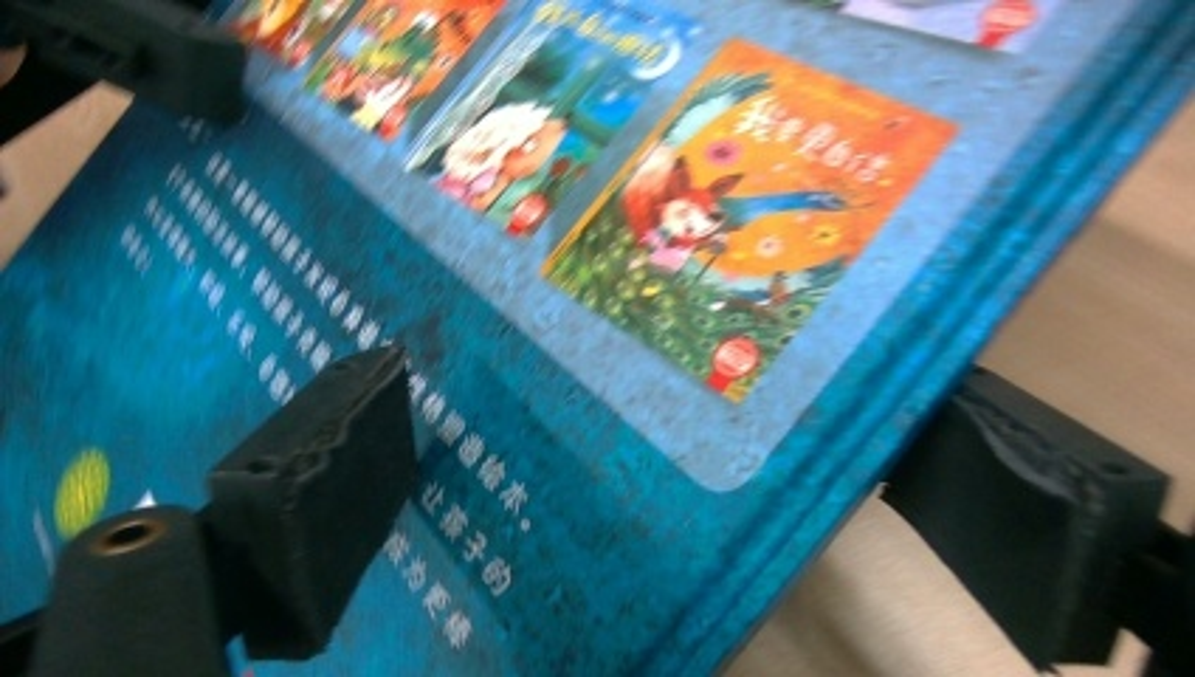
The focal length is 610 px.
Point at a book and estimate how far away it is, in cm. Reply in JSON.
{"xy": [722, 232], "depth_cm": 8.5}
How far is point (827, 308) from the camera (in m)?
0.077
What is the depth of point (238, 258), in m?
0.136
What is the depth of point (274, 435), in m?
0.065
